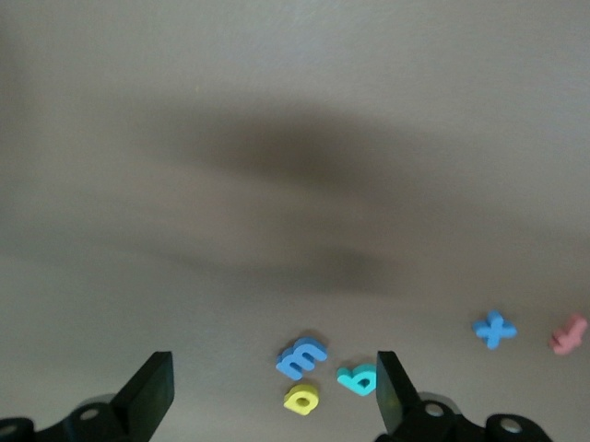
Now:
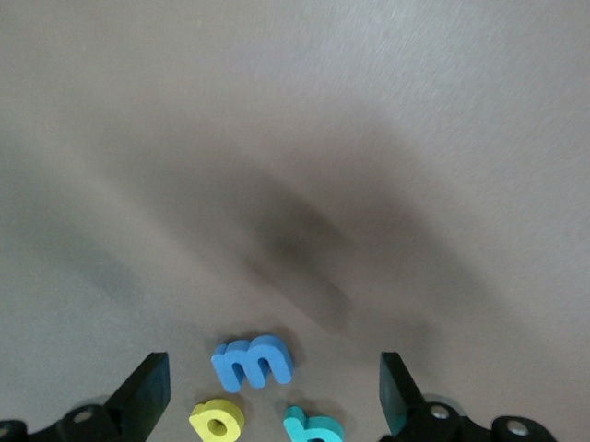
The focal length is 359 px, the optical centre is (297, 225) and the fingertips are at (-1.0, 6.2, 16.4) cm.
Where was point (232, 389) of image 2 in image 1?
[298, 377]
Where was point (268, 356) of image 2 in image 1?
[307, 350]
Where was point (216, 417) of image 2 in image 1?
[299, 397]
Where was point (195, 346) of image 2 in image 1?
[264, 364]
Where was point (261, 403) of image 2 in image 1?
[320, 376]
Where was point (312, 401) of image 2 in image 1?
[348, 360]
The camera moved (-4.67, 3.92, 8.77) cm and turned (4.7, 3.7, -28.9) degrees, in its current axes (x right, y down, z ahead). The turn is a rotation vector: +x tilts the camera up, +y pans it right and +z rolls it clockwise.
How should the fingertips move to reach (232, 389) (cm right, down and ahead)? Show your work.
Same point in image 1: (298, 377)
Lens distortion: small
Corrected for the turn = (298, 377) rotated by (-4.7, -3.7, 28.9) degrees = (191, 388)
Parallax in x = 191 - 232 = -41 px
Pixels from centre = 191 - 297 = -106 px
Depth = (focal length × move right - pixels from centre × move ahead) / parallax = (359 × (-4.67) - (-106) × 8.77) / (-41) = (-1676.53 - (-929.62)) / (-41) = -746.91 / (-41) = 18.2 cm
Right of the camera = (x - centre x) × depth / focal length = (232 - 297) × 18.2 / 359 = -3.3 cm
Down from the camera = (y - centre y) × depth / focal length = (389 - 225) × 18.2 / 359 = 8.3 cm
From the fingertips = (right, down, depth) - fingertips = (-3.3, 8.3, 18.2) - (-1.0, 6.2, 16.4) = (-2.3, 2.1, 1.8) cm
Between the fingers? no
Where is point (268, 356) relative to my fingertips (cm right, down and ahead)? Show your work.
Same point in image 1: (307, 350)
Lens distortion: small
Corrected for the turn = (307, 350) rotated by (-4.7, -3.7, 28.9) degrees = (213, 367)
Parallax in x = 213 - 268 = -55 px
Pixels from centre = 213 - 297 = -84 px
Depth = (focal length × move right - pixels from centre × move ahead) / parallax = (359 × (-4.67) - (-84) × 8.77) / (-55) = (-1676.53 - (-736.68)) / (-55) = -939.85 / (-55) = 17.1 cm
Right of the camera = (x - centre x) × depth / focal length = (268 - 297) × 17.1 / 359 = -1.4 cm
Down from the camera = (y - centre y) × depth / focal length = (356 - 225) × 17.1 / 359 = 6.2 cm
From the fingertips = (right, down, depth) - fingertips = (-1.4, 6.2, 17.1) - (-1.0, 6.2, 16.4) = (-0.4, 0.0, 0.7) cm
Between the fingers? maybe
